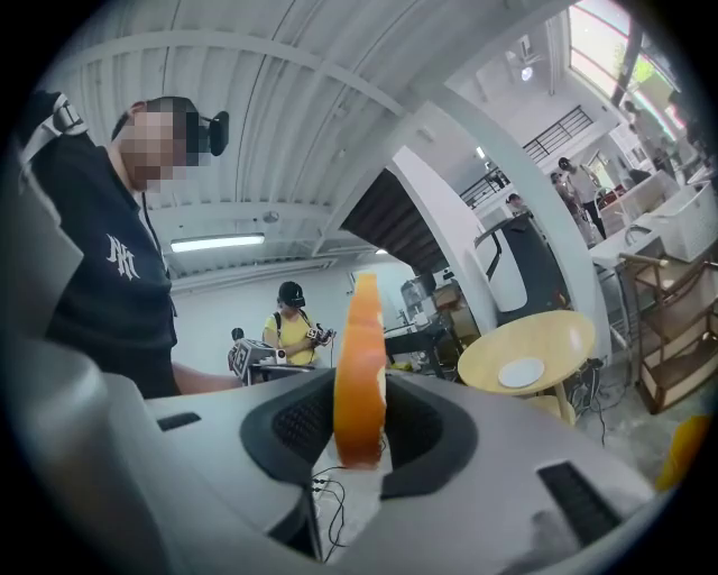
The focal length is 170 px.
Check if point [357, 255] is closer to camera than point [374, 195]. no
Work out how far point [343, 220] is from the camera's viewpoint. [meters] 2.51 metres
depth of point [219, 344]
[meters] 2.29 metres
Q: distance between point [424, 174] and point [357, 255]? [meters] 2.57 metres
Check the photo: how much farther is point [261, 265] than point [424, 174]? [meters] 0.77 metres
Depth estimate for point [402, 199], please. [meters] 2.26 metres
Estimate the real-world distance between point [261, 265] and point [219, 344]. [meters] 1.56 metres
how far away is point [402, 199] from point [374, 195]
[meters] 0.41 metres
